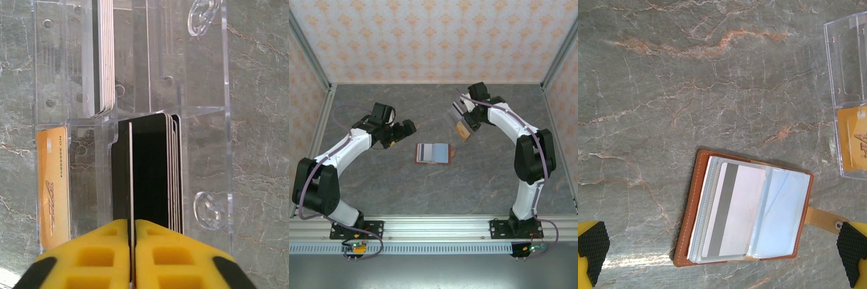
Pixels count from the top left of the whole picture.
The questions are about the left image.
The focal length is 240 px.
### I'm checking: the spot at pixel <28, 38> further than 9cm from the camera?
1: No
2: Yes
2: Yes

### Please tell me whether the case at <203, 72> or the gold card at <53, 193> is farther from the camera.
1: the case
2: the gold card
1: the case

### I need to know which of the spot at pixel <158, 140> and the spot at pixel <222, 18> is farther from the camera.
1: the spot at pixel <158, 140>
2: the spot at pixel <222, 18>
2: the spot at pixel <222, 18>

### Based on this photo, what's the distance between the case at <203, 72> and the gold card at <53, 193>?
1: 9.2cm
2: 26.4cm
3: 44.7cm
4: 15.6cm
4: 15.6cm

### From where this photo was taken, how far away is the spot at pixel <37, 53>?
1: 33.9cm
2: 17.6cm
2: 17.6cm

